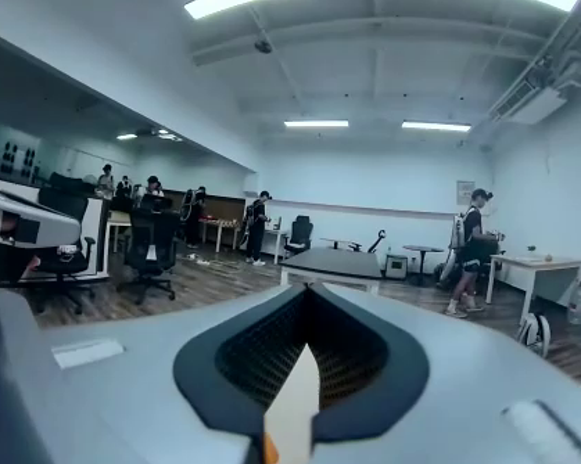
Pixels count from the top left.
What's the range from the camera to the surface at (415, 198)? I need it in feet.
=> Approx. 13.4 ft.
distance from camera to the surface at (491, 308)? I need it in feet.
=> Approx. 7.4 ft.
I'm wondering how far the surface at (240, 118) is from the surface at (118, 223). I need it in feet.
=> Approx. 10.3 ft.
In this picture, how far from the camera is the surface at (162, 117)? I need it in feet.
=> Approx. 8.1 ft.
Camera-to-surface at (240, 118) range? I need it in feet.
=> Approx. 13.4 ft.
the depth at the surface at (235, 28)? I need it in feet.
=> Approx. 6.4 ft.
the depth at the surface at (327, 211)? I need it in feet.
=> Approx. 15.8 ft.
